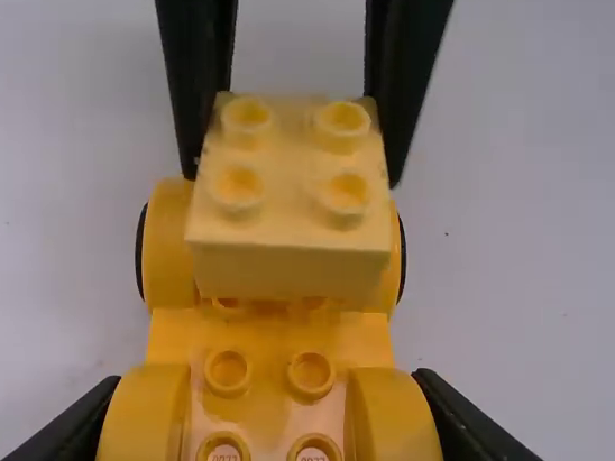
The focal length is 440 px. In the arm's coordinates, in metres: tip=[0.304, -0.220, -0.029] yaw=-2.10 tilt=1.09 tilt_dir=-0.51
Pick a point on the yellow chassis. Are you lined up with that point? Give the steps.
Yellow chassis: at (267, 340)
Where the gripper would land, going straight down: (267, 398)
Error right in the picture ~ 0.000 m
Error up in the picture ~ 0.008 m
Picture right, in the arm's axes = (cos(yaw), sin(yaw)) = (cos(-2.10), sin(-2.10)) = (-0.505, -0.863)
Picture up, in the arm's axes = (-sin(yaw), cos(yaw)) = (0.863, -0.505)
Move = error right * picture right + error up * picture up = 0.000 * (-0.505, -0.863) + 0.008 * (0.863, -0.505) = (0.007, -0.004) m
Target = tip + move = (0.304, -0.220) + (0.007, -0.004) = (0.311, -0.224) m
Length of the move = sqrt(0.007**2 + (-0.004)**2) = 0.008 m
Lined up (within 0.02 m)? 0.008 < 0.02, so yes
